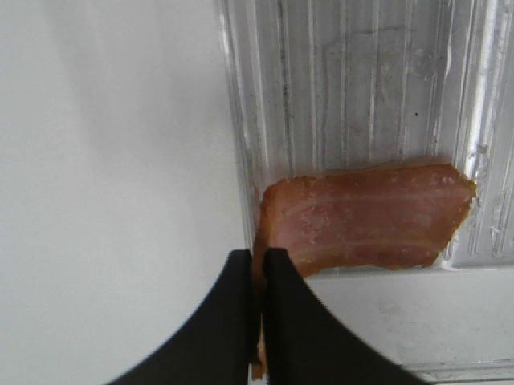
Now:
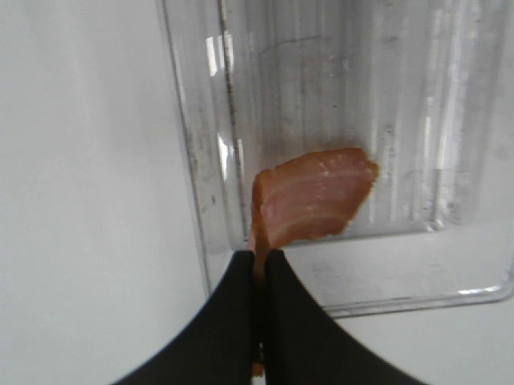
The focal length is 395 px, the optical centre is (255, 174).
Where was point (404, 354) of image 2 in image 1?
out of view
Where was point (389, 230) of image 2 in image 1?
[469, 263]
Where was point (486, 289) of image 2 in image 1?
out of view
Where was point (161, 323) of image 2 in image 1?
hidden
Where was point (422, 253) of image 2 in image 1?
[507, 290]
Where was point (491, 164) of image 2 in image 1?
out of view
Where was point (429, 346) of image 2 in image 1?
out of view
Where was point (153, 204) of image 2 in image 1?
[190, 220]
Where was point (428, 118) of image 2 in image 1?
out of view
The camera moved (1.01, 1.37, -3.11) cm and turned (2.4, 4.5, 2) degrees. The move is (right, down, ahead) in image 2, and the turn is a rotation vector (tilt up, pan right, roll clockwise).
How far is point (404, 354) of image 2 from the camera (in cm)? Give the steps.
Same point in image 1: out of view, so can't triangulate
Depth ≈ 24.9 cm
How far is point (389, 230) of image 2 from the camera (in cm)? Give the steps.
Same point in image 1: (469, 263)
Lens distortion: small
With the camera's turn undone = (469, 263) rotated by (-2.4, -4.5, -2) degrees = (435, 270)
Parallax in x = 435 - 389 = 46 px
Pixels from centre = 435 - 255 = 180 px
Depth = (focal length * move right - pixels from centre * move ahead) / parallax = (395 * 1.01 - 180 * (-3.11)) / 46 = (398.95 - (-559.8)) / 46 = 958.75 / 46 = 20.8 cm
